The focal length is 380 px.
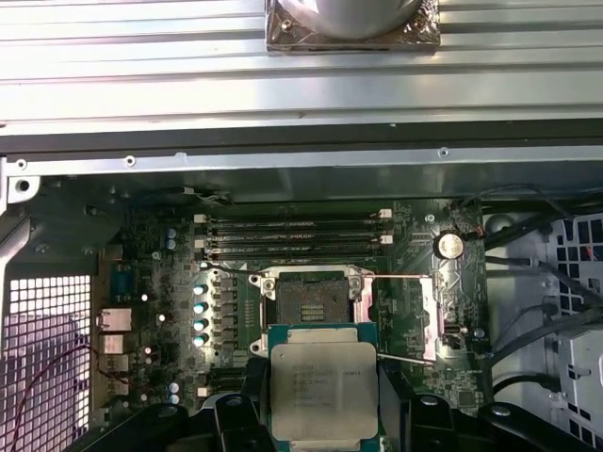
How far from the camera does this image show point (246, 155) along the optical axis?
165 mm

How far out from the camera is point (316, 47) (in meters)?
0.341

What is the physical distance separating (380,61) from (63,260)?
0.304 meters

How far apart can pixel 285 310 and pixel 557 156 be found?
21.1 cm

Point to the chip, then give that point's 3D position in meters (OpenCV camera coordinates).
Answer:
(322, 390), at (0.009, 0.064, 0.150)

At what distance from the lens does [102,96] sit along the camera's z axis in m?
0.345

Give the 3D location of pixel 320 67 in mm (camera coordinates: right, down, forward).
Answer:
(20, -150, 344)

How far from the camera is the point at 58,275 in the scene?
240mm

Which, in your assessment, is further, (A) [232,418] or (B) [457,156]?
(B) [457,156]

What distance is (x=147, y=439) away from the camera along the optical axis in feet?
0.310

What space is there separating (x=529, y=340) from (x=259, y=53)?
1.052 ft

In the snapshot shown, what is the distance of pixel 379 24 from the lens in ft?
1.062

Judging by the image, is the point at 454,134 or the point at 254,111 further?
the point at 254,111

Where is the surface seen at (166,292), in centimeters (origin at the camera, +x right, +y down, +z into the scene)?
(-11.0, 5.2, 30.9)

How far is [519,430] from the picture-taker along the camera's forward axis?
0.096m

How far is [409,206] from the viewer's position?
310mm

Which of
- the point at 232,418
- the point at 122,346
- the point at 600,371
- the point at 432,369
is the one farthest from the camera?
the point at 432,369

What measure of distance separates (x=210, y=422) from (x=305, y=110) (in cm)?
28.8
